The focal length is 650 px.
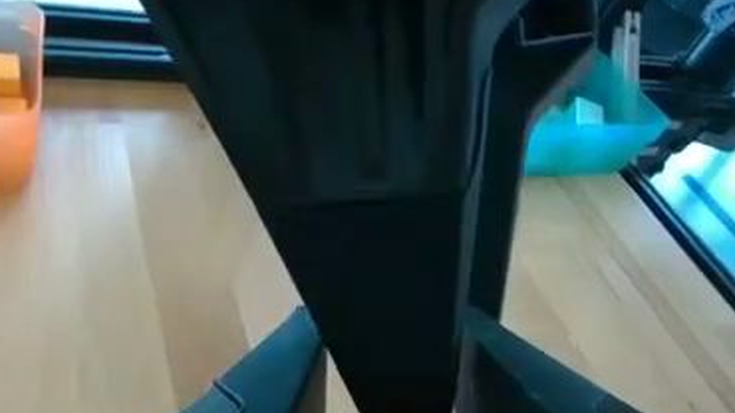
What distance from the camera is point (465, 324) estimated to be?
0.318 feet

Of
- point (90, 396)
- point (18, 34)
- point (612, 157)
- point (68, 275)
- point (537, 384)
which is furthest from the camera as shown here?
point (612, 157)

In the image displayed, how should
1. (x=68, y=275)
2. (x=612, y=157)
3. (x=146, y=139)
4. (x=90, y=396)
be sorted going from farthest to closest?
1. (x=612, y=157)
2. (x=146, y=139)
3. (x=68, y=275)
4. (x=90, y=396)

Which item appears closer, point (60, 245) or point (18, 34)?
point (60, 245)

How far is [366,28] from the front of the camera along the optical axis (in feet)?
0.272

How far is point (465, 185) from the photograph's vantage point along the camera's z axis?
8.6 cm

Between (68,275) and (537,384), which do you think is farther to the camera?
(68,275)

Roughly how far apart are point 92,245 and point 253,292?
106 millimetres

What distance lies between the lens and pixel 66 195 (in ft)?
1.371

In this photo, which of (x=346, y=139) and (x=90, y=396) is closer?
(x=346, y=139)

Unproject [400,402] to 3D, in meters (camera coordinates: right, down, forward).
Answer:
(0.005, 0.028, 0.093)

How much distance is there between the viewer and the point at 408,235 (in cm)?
8.7

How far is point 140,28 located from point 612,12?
48.1cm

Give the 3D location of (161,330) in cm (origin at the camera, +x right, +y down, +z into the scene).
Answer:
(-12.1, 7.3, 36.9)

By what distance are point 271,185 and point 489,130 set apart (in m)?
0.069

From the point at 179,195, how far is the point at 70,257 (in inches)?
3.69

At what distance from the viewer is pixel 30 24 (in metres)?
0.434

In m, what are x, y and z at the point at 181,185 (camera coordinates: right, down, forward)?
(-0.136, -0.015, 0.464)

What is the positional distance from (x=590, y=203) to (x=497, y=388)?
0.587 metres

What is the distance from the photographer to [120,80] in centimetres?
52.9

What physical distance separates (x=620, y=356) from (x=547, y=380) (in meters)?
0.451

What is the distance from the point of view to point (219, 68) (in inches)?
3.36

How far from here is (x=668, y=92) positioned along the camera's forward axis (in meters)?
0.869
